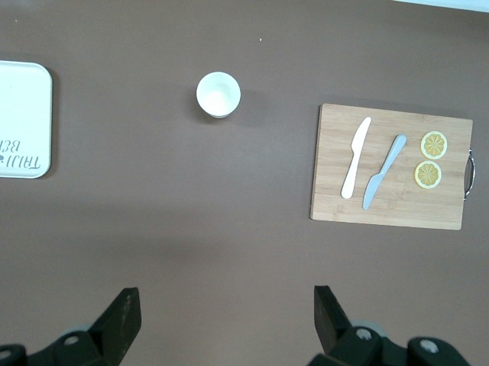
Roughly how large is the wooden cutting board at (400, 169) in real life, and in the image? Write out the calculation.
Real size ≈ 32.5 cm
Opposite edges: (315, 161), (464, 176)
Size in the image = √((464 − 315)² + (176 − 161)²) = 150 px
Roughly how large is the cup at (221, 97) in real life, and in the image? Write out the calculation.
Real size ≈ 7.7 cm
Opposite edges: (202, 78), (234, 109)
Size in the image = √((234 − 202)² + (109 − 78)²) = 45 px
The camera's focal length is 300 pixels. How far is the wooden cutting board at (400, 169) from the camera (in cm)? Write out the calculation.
Distance = focal length × real size ÷ size in the image = 300 × 32.5 ÷ 150 = 65.0 cm
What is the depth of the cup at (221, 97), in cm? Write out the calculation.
Distance = focal length × real size ÷ size in the image = 300 × 7.7 ÷ 45 = 51.3 cm
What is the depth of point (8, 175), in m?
0.568
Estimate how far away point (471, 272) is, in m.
0.645
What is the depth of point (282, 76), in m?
0.604
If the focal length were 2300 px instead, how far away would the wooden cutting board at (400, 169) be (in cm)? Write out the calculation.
Distance = focal length × real size ÷ size in the image = 2300 × 32.5 ÷ 150 = 498.3 cm
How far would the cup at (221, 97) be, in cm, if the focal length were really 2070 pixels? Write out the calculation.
Distance = focal length × real size ÷ size in the image = 2070 × 7.7 ÷ 45 = 354.2 cm
